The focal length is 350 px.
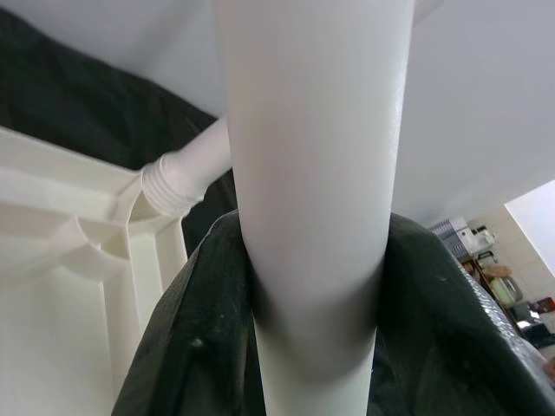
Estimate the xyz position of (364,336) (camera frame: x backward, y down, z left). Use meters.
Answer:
(-0.080, 0.029, -0.019)

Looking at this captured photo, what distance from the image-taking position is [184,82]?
1.704 ft

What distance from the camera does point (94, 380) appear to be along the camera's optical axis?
0.210 metres

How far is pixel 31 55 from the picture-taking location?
33.1 cm

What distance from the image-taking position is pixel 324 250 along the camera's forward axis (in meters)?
0.065

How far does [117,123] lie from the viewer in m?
0.372

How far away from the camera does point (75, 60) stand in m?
0.390

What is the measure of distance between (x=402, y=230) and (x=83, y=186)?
25.2cm

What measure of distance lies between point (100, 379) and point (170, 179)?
0.163 metres

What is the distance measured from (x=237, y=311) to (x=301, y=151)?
0.099 feet

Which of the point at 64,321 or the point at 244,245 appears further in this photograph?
the point at 64,321

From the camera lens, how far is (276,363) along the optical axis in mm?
85

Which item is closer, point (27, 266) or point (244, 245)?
point (244, 245)

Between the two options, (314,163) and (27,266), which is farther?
(27,266)

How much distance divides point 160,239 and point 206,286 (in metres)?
0.292

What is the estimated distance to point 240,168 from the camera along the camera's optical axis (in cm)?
6.7

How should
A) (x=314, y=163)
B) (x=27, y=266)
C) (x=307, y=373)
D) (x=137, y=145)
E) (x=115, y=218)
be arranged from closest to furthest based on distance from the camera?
(x=314, y=163) → (x=307, y=373) → (x=27, y=266) → (x=115, y=218) → (x=137, y=145)

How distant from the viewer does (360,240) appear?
0.066m

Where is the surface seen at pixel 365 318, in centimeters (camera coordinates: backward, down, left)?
(-7.7, 2.4, -1.9)

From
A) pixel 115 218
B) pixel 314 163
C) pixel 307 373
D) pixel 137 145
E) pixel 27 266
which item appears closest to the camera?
pixel 314 163

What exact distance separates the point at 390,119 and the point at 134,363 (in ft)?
0.204

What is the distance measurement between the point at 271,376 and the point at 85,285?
0.644 feet

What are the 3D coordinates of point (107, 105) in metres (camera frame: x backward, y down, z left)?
(-0.380, -0.111, 0.186)
